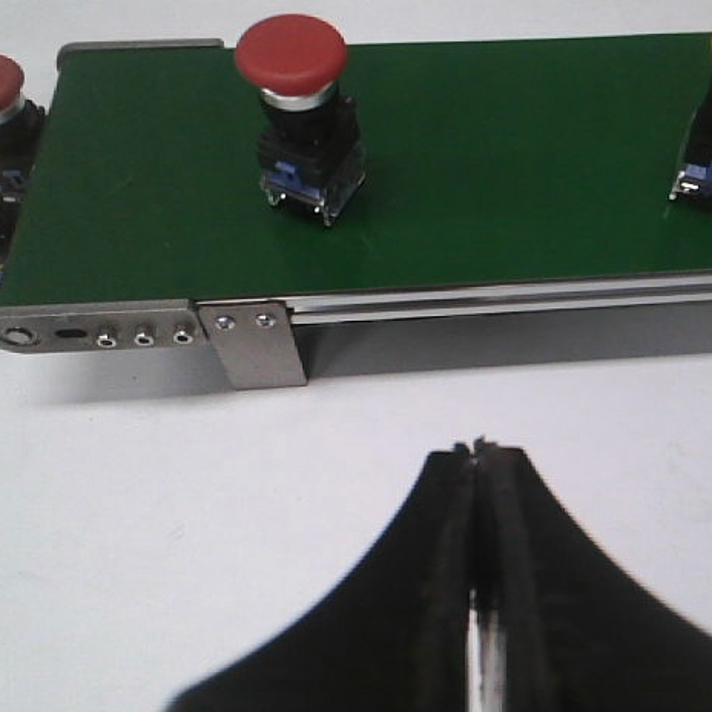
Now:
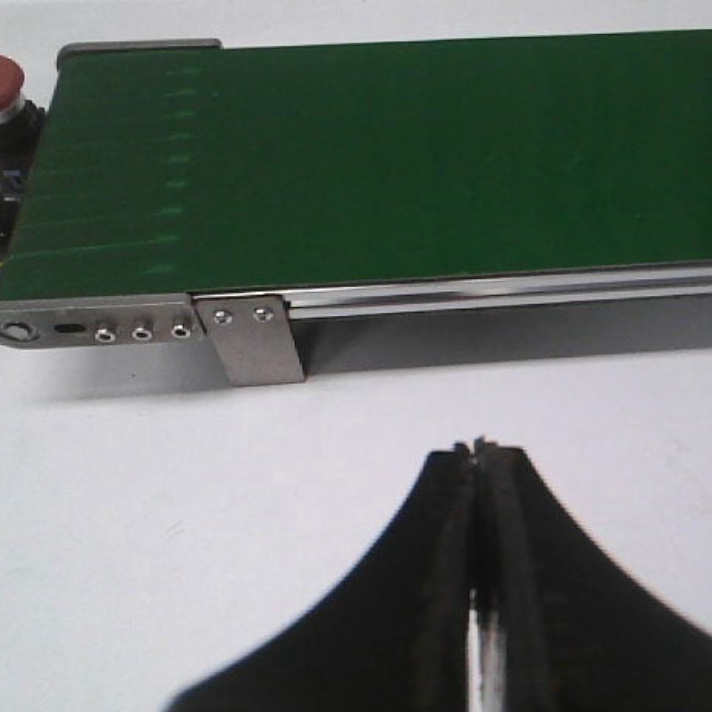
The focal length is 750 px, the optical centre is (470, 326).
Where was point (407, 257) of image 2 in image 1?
[410, 262]
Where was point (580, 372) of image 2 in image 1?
[582, 376]
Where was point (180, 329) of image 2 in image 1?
[182, 335]
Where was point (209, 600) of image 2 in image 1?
[211, 606]
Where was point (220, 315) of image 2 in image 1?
[222, 321]
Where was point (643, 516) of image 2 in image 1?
[645, 522]
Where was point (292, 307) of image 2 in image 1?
[294, 313]
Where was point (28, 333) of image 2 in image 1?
[29, 338]
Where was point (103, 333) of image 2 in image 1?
[104, 339]
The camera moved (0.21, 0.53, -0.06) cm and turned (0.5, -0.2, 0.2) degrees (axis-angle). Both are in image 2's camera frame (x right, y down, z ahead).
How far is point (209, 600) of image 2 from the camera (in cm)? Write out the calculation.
Same point in image 1: (211, 606)
Lens distortion: small
Corrected for the turn = (211, 606) rotated by (-0.5, 0.2, -0.2) degrees = (214, 614)
Parallax in y = 614 - 600 = 14 px
Pixels from centre = 614 - 326 = 288 px
Depth = (focal length * move down - pixels from centre * move ahead) / parallax = (750 * 0.53 - 288 * (-0.06)) / 14 = (397.5 - (-17.28)) / 14 = 414.78 / 14 = 29.6 cm
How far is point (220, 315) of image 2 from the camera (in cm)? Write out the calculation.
Same point in image 1: (222, 321)
Lens distortion: small
Corrected for the turn = (222, 321) rotated by (-0.5, 0.2, -0.2) degrees = (225, 328)
Parallax in y = 328 - 315 = 13 px
Pixels from centre = 328 - 326 = 2 px
Depth = (focal length * move down - pixels from centre * move ahead) / parallax = (750 * 0.53 - 2 * (-0.06)) / 13 = (397.5 - (-0.12)) / 13 = 397.62 / 13 = 30.6 cm
